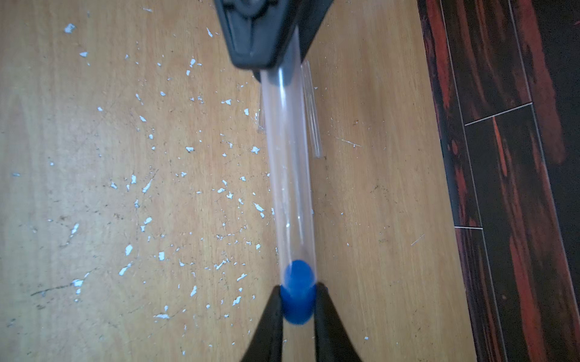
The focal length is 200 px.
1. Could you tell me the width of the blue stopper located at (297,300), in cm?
1.5 cm
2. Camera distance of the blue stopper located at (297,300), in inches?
3.3 in
